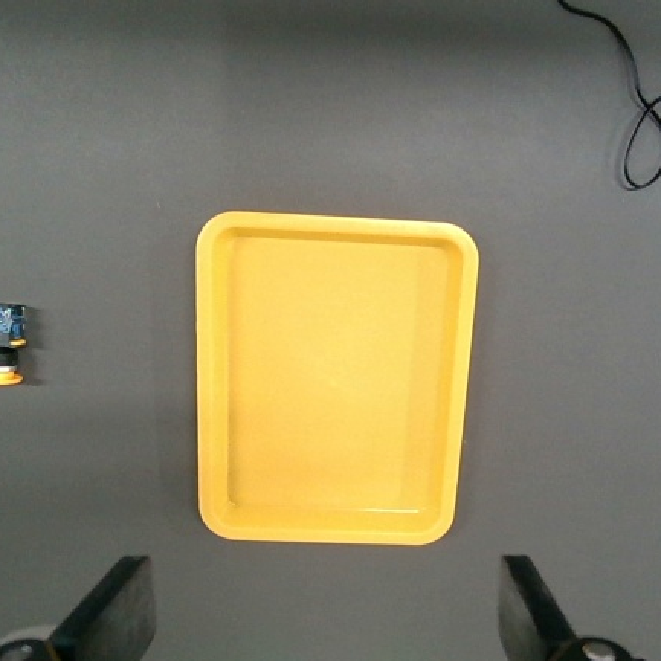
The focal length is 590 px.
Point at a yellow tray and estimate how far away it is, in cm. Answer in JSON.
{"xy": [335, 319], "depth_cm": 59.3}
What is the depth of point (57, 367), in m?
0.600
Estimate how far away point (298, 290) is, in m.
0.586
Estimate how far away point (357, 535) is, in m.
0.625
